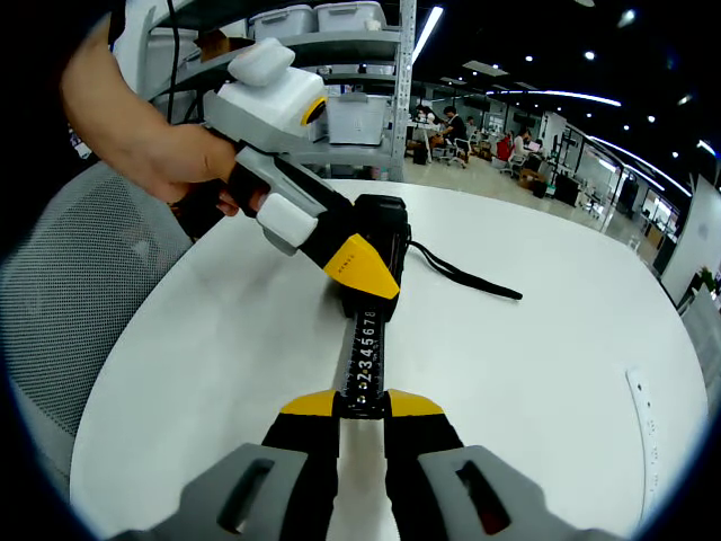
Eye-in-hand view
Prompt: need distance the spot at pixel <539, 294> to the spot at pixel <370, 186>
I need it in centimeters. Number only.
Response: 35.9

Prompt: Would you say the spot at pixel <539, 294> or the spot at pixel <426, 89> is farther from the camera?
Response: spot at pixel <426, 89>

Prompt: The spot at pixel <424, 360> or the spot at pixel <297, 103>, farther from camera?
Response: spot at pixel <424, 360>

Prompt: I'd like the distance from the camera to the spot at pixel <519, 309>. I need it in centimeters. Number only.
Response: 20.8

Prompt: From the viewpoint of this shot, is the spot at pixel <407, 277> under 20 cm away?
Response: No.

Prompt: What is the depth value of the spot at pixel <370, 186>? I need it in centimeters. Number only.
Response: 45.0

